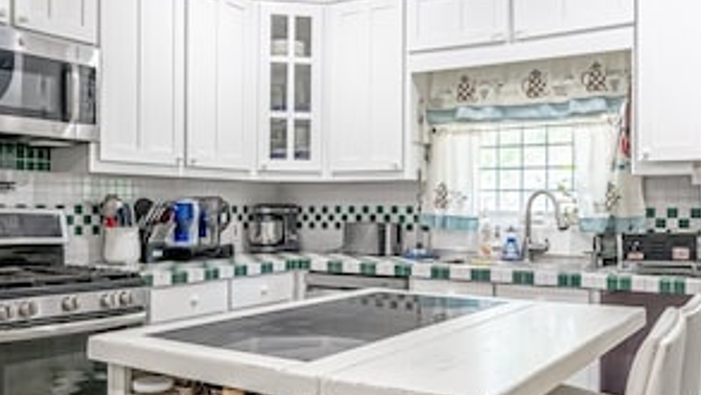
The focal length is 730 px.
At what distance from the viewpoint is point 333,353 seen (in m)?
1.39

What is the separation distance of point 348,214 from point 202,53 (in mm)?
1279

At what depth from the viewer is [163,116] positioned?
3.43m

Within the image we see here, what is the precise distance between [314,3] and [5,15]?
173 cm

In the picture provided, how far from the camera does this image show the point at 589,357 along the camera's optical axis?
4.90ft

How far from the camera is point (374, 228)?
404cm

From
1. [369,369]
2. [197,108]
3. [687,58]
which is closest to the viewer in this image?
[369,369]

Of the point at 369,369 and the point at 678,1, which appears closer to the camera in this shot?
the point at 369,369

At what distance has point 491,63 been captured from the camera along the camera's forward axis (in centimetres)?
358

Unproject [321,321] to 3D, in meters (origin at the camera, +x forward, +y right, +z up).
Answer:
(1.73, -0.07, -0.30)

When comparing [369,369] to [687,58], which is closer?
[369,369]

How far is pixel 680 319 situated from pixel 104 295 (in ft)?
6.58

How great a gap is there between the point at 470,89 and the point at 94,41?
191 centimetres

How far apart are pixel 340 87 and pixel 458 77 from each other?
2.08ft

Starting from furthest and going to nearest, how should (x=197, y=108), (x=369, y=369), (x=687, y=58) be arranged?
1. (x=197, y=108)
2. (x=687, y=58)
3. (x=369, y=369)

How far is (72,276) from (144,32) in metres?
1.24

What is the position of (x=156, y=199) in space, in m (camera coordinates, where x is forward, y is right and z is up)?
(3.75, -1.00, -0.01)

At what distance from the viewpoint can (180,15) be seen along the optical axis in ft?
11.5

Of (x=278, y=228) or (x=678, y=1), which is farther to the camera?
(x=278, y=228)

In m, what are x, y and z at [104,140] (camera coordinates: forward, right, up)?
(3.14, -1.06, 0.25)

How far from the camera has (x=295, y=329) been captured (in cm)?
164

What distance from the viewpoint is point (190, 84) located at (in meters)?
3.58

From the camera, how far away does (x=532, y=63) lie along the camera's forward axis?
12.3 feet
